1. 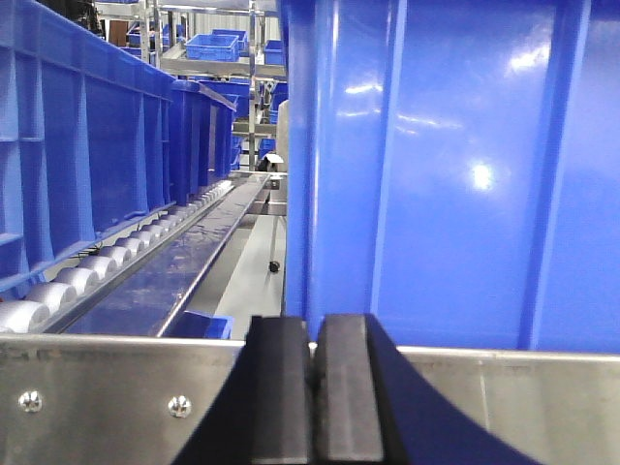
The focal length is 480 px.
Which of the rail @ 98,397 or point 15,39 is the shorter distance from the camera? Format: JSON {"answer": "rail @ 98,397"}
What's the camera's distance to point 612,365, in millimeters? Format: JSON {"answer_mm": 191}
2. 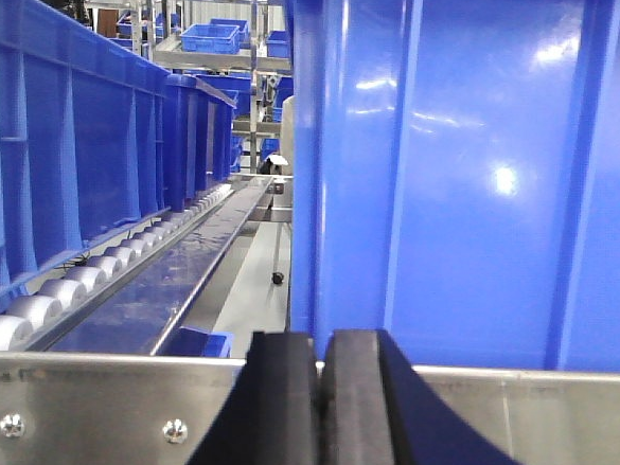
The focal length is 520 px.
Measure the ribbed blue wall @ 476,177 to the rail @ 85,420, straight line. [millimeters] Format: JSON {"answer_mm": 178}
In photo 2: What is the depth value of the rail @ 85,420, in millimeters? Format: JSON {"answer_mm": 205}
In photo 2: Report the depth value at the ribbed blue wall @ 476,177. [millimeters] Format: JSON {"answer_mm": 199}
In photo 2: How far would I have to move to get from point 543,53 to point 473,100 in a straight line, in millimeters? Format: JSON {"answer_mm": 29}
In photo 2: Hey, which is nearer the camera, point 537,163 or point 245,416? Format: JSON {"answer": "point 245,416"}
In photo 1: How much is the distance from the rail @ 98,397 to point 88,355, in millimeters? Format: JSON {"answer_mm": 18}
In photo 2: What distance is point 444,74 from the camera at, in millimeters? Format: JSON {"answer_mm": 203}
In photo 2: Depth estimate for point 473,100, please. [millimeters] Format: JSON {"answer_mm": 206}
